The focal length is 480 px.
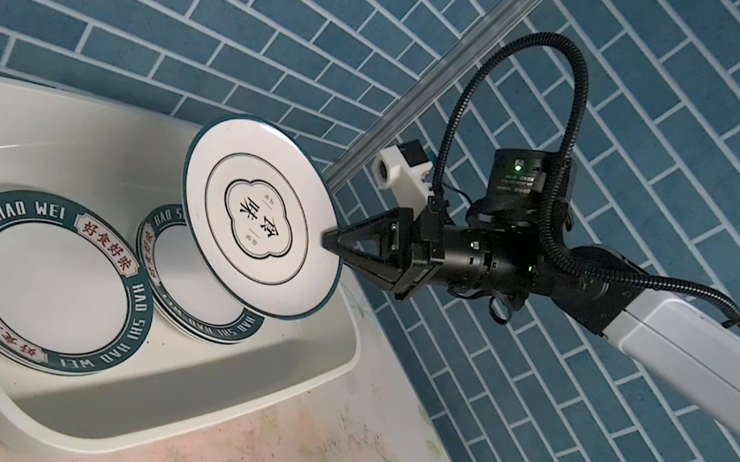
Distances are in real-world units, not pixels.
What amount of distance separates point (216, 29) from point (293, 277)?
311 millimetres

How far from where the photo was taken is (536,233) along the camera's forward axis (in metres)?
0.494

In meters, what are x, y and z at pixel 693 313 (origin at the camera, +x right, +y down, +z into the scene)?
(0.244, 0.066, 0.441)

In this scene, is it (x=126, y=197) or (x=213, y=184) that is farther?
(x=126, y=197)

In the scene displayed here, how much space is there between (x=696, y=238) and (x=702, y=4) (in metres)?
0.275

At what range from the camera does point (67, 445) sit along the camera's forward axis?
0.848ft

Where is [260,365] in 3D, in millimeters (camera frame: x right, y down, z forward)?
(-136, 155, 565)

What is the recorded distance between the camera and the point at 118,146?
0.514 meters

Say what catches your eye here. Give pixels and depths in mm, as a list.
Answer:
- plastic bin (183,403): 443 mm
- black-rimmed cloud emblem (262,229): 420 mm

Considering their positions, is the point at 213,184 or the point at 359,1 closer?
the point at 213,184

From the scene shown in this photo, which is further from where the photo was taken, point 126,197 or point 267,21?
point 267,21

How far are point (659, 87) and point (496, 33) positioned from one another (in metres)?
0.233

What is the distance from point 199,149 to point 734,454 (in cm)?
77.1

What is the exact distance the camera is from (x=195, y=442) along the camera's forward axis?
0.434 m

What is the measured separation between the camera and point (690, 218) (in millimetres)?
760

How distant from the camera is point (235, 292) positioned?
0.350 meters

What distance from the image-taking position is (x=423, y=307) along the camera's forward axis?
0.921 metres

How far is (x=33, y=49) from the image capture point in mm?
449
